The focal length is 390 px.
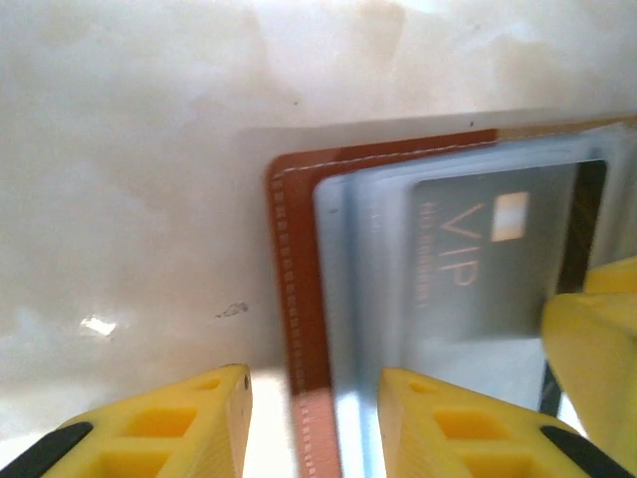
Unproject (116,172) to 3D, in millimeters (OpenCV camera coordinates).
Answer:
(-40, -14, 79)

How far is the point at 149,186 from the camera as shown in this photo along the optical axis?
0.267 feet

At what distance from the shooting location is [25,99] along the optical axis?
0.072 m

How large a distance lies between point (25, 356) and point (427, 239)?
0.305 ft

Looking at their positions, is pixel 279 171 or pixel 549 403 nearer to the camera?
pixel 279 171

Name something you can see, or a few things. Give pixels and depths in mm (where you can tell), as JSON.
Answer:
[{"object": "clear sleeve", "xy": [363, 300]}, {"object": "grey card", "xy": [488, 259], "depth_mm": 93}]

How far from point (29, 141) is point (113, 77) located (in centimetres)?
2.0

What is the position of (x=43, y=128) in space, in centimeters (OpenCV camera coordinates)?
(-5.1, -2.2, 7.4)

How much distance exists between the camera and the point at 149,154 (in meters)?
0.080

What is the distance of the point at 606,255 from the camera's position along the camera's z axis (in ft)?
0.351

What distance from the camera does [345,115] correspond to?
87 millimetres

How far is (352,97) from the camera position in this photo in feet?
0.281

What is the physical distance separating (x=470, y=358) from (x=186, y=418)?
2.80 inches

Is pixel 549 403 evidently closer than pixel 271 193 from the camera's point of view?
No

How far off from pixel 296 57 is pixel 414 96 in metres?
0.028

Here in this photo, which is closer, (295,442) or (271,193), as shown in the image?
(271,193)

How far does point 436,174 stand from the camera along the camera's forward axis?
84 mm

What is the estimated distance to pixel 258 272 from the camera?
0.305ft
